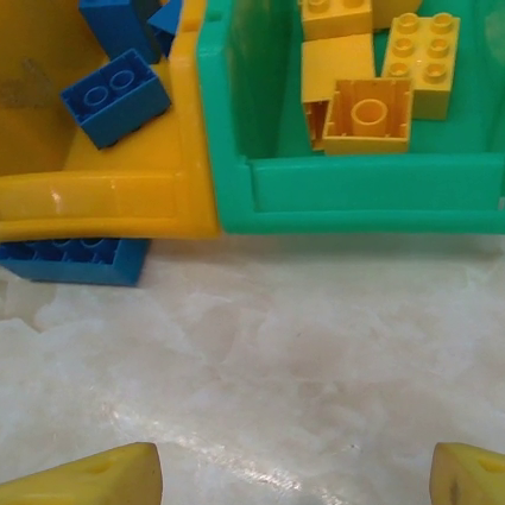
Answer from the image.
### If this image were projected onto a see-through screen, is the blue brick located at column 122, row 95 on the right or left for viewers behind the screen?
right

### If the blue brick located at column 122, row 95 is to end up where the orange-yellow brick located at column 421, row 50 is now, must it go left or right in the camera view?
right

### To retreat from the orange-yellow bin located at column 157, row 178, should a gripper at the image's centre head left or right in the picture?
right

